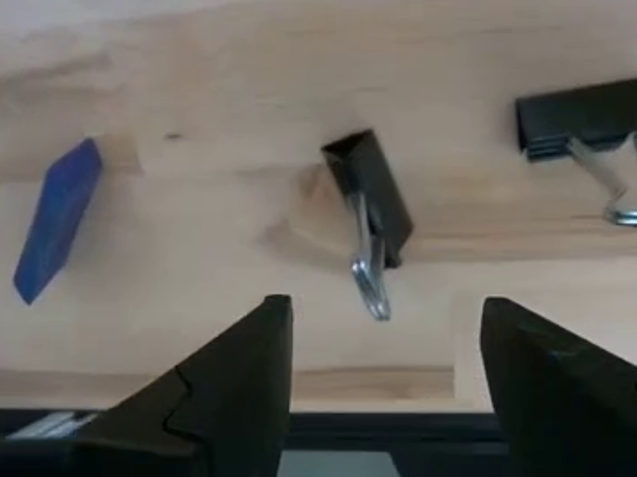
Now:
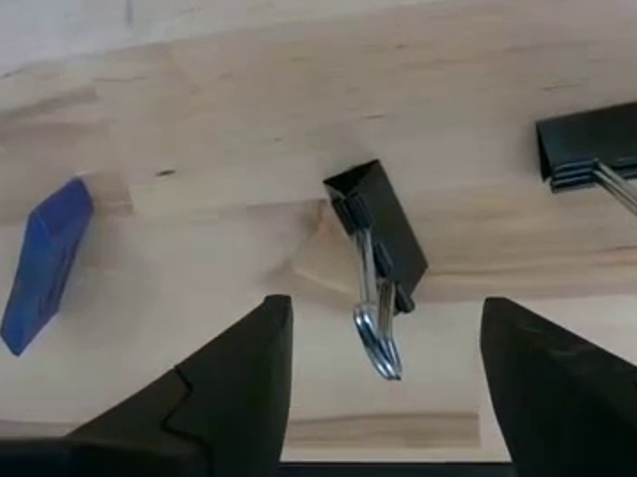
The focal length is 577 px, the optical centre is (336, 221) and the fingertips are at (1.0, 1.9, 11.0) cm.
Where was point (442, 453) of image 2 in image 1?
[419, 403]
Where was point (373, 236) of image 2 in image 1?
[366, 198]
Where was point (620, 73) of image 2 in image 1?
[590, 57]
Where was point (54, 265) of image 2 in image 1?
[65, 220]
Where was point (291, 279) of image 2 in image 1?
[289, 237]
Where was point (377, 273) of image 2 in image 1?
[369, 230]
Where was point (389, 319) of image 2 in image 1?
[380, 269]
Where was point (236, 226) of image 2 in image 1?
[238, 187]
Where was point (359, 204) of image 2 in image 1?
[354, 169]
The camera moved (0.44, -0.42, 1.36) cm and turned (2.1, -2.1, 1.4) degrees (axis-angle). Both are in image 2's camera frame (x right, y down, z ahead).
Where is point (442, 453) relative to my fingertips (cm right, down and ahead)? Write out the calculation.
Match in image 1: (419, 403)
Lens distortion: small
With the camera's turn undone = (419, 403) rotated by (-2.1, 2.1, -1.4) degrees = (447, 425)
Parallax in y = 425 − 453 = -28 px
Pixels from centre = 425 − 221 = 204 px
Depth = (focal length × move down − pixels from centre × move ahead) ÷ parallax = (577 × (-0.42) − 204 × 1.36) ÷ (-28) = (-242.34 − 277.44) ÷ (-28) = -519.78 ÷ (-28) = 18.6 cm
Right of the camera = (x − centre x) × depth ÷ focal length = (442 − 336) × 18.6 ÷ 577 = 3.4 cm
Down from the camera = (y − centre y) × depth ÷ focal length = (453 − 221) × 18.6 ÷ 577 = 7.5 cm
Offset = (right, down, depth) − fingertips = (3.4, 7.5, 18.6) − (1.0, 1.9, 11.0) = (2.4, 5.6, 7.6) cm
Between the fingers? no
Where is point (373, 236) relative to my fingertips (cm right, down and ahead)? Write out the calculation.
Match in image 1: (366, 198)
Lens distortion: small
With the camera's turn undone = (366, 198) rotated by (-2.1, 2.1, -1.4) degrees = (387, 218)
Parallax in y = 218 − 236 = -18 px
Pixels from centre = 218 − 221 = -3 px
Depth = (focal length × move down − pixels from centre × move ahead) ÷ parallax = (577 × (-0.42) − (-3) × 1.36) ÷ (-18) = (-242.34 − (-4.08)) ÷ (-18) = -238.26 ÷ (-18) = 13.2 cm
Right of the camera = (x − centre x) × depth ÷ focal length = (373 − 336) × 13.2 ÷ 577 = 0.8 cm
Down from the camera = (y − centre y) × depth ÷ focal length = (236 − 221) × 13.2 ÷ 577 = 0.3 cm
Offset = (right, down, depth) − fingertips = (0.8, 0.3, 13.2) − (1.0, 1.9, 11.0) = (-0.2, -1.6, 2.2) cm
Between the fingers? no
